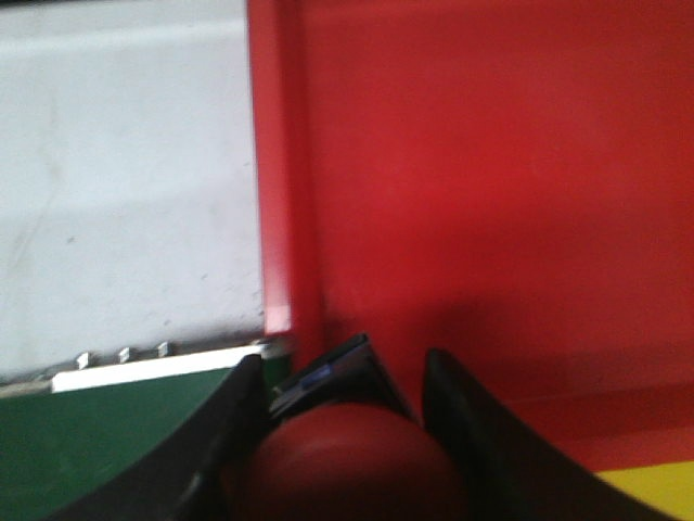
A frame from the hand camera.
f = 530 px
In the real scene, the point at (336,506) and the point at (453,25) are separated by 249mm, point to point.
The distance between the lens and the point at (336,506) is 82mm.
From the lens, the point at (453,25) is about 272mm away.
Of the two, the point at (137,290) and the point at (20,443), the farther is the point at (137,290).
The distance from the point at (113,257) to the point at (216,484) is 214mm.
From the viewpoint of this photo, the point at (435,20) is 272mm away.
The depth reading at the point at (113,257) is 260mm.
